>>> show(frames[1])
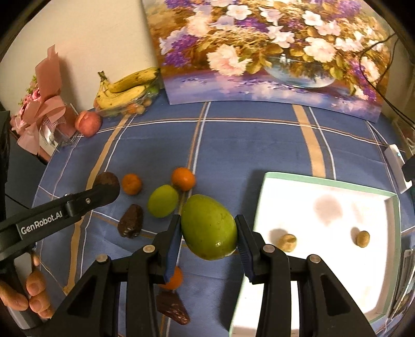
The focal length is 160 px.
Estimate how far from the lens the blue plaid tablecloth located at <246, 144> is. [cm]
25.6

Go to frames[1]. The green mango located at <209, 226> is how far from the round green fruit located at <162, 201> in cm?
12.8

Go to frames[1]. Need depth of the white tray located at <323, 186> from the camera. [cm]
18.6

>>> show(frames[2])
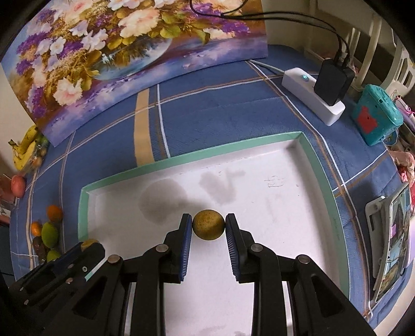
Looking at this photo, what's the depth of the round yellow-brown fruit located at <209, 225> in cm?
11.3

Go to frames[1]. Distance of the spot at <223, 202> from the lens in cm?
22.1

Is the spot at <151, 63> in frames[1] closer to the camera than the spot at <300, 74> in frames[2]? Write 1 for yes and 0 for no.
0

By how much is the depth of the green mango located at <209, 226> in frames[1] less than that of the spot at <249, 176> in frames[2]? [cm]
7.9

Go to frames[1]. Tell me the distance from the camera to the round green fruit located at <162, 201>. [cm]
20.5

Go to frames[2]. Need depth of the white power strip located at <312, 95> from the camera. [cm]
17.8

